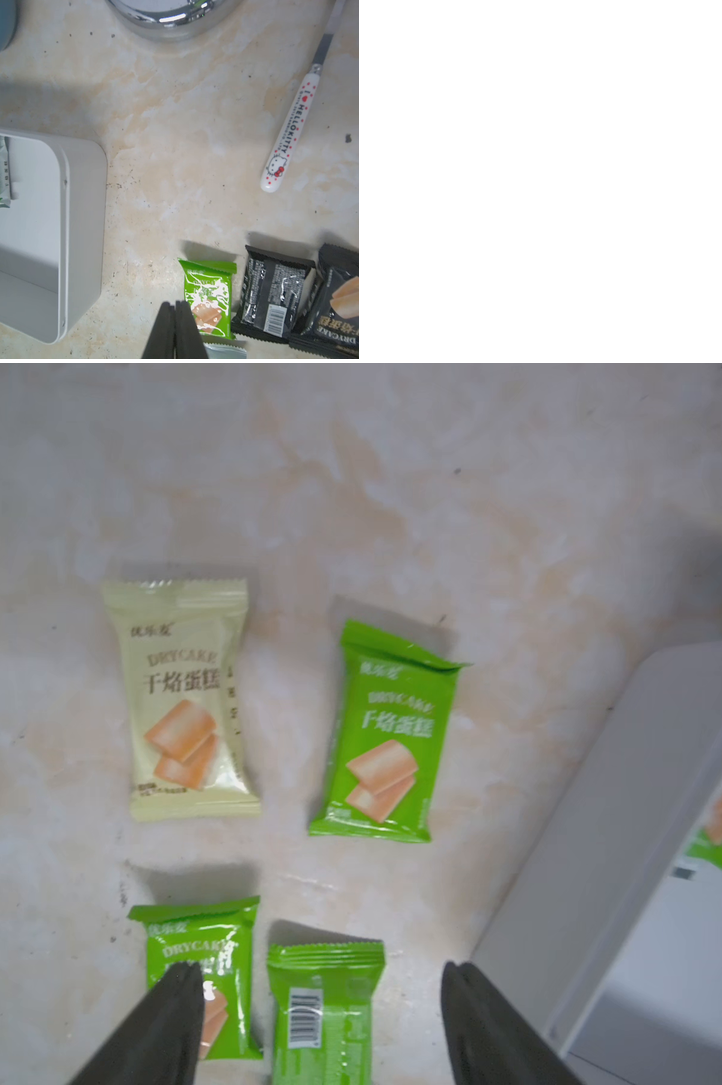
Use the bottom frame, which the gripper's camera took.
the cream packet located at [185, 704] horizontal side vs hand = left
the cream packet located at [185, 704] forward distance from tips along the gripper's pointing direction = 0.084m
